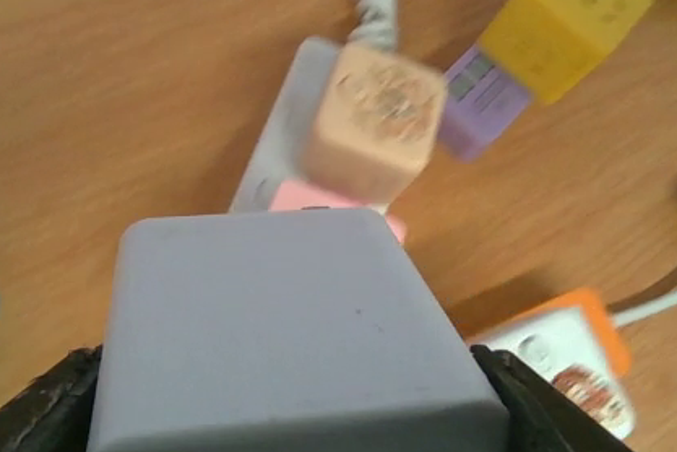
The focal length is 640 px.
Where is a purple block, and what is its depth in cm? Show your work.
Location: (486, 98)
Endpoints: (440, 138), (502, 72)
Size in the image = √((502 − 440)² + (138 − 72)²) = 91 px
Physical size ≈ 5.5 cm
Distance = focal length × physical size / size in the image = 640 × 5.5 / 91 = 38.7 cm
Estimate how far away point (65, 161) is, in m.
0.356
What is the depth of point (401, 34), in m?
0.423
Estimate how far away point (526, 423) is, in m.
0.071
